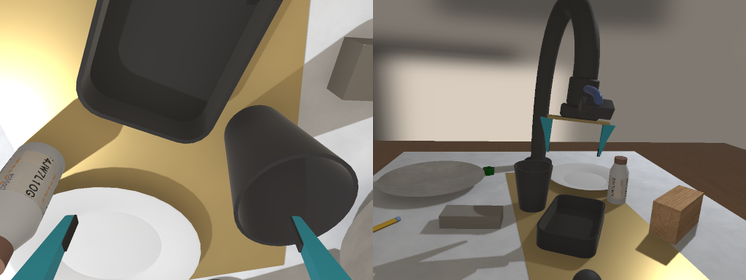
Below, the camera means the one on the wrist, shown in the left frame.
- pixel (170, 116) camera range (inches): 10
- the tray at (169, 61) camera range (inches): 9
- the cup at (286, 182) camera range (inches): 10
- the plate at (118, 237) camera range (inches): 13
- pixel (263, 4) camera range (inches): 8
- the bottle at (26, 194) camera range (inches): 8
